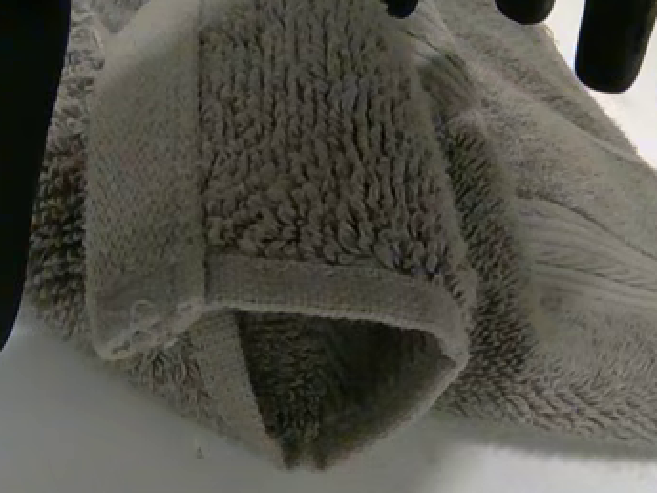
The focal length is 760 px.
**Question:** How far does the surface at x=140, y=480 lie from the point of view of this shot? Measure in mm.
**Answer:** 130

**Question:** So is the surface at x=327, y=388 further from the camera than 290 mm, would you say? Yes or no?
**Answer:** no

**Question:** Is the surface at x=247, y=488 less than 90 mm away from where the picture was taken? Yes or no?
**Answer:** no

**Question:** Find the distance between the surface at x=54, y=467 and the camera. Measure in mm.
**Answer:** 126

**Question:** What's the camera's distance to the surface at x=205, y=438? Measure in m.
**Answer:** 0.14

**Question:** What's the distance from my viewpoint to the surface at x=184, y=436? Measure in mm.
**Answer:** 138

